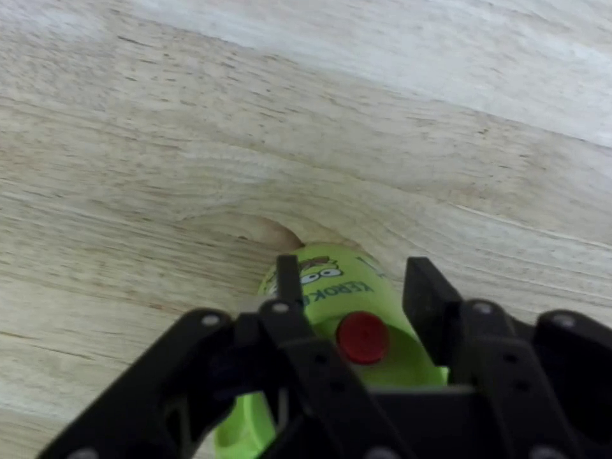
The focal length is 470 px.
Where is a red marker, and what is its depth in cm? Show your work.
Pixel: (364, 338)
Edge pixels: (362, 311), (362, 364)
Apparent size = 364 - 311 = 53 px
Physical size: about 1.8 cm
Depth = focal length * physical size / apparent size = 470 * 1.8 / 53 = 16.0 cm
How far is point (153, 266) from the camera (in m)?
0.277
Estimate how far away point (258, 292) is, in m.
0.279
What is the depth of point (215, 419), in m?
0.117
